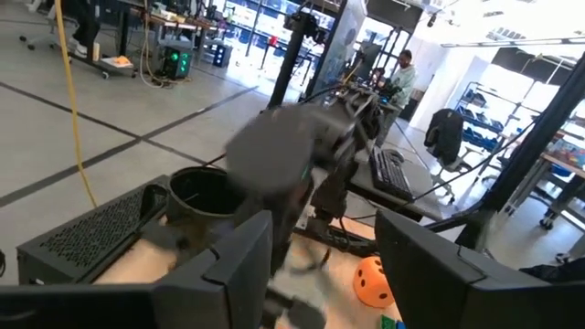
- Pick the nearer of the spot at (200, 54) and the spot at (122, 65).
= spot at (122, 65)
- Give me the depth of the spot at (508, 116). Measure in metres. No need to be exact.
= 4.6
- Quick one: depth of the spot at (434, 117)? Measure in metres. No need to be exact.
= 3.9
- Is it the case that the spot at (559, 111) is closer to the camera than the spot at (126, 95)?
= Yes
- i need the depth for the spot at (300, 226)
Measure in metres. No need to be exact.
= 0.8
- In the actual world, the spot at (434, 117) is how far from the spot at (559, 111)? Measure in metres. No need to be exact.
= 3.6
